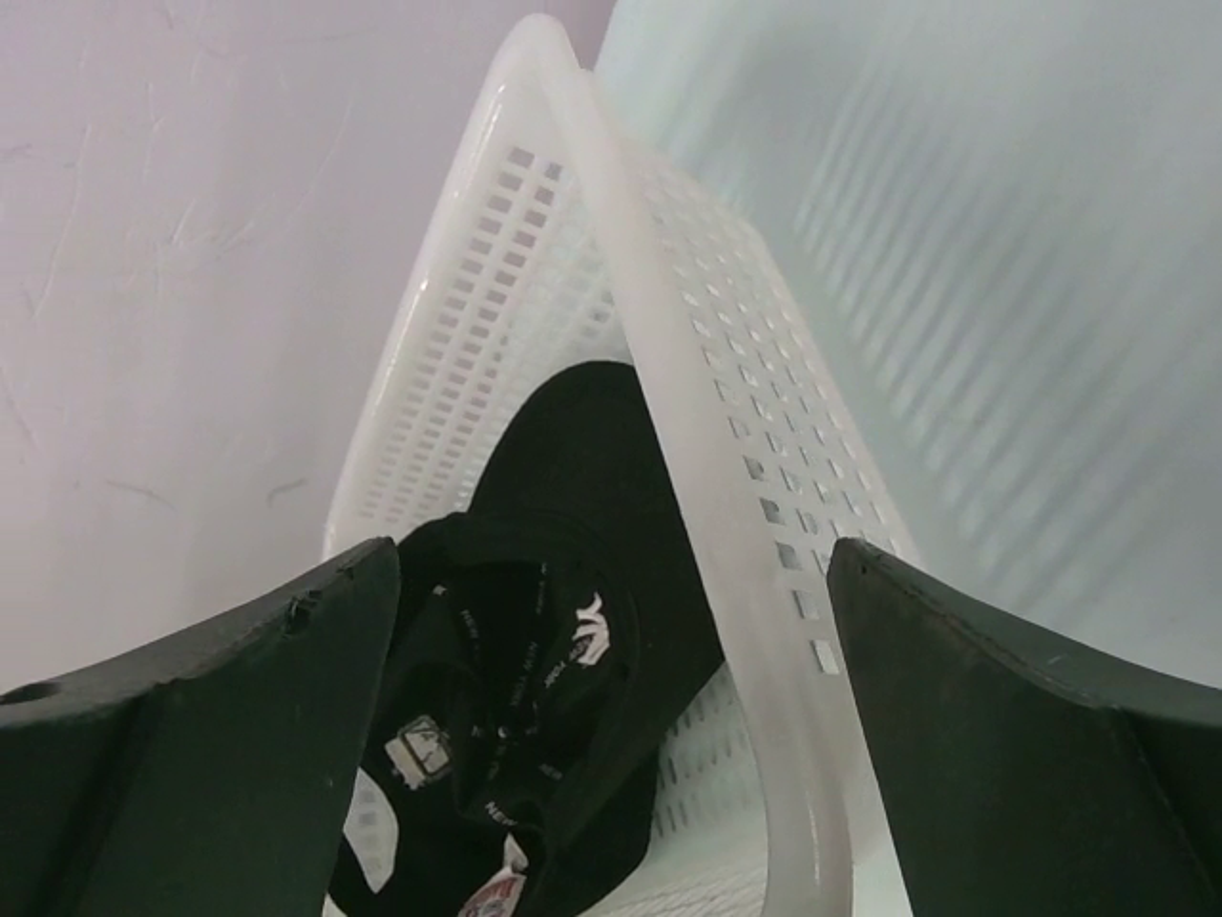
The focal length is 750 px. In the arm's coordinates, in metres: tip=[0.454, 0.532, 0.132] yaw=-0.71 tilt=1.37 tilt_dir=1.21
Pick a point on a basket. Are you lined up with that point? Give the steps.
Basket: at (646, 256)
Going straight down, the gripper lands at: (969, 567)
Error right in the image ≈ -0.005 m
Error up in the image ≈ 0.070 m
Image right, in the arm's axes = (cos(yaw), sin(yaw)) = (cos(-0.71), sin(-0.71)) = (0.758, -0.652)
Image up, in the arm's axes = (-sin(yaw), cos(yaw)) = (0.652, 0.758)
Move = error right × image right + error up × image up = -0.005 × (0.758, -0.652) + 0.070 × (0.652, 0.758) = (0.042, 0.056) m
New position = tip + move = (0.454, 0.532) + (0.042, 0.056) = (0.496, 0.588) m
Distance to move = √(0.042² + 0.056²) = 0.070 m
Lined up (within 0.02 m)? 0.070 ≥ 0.02, so no
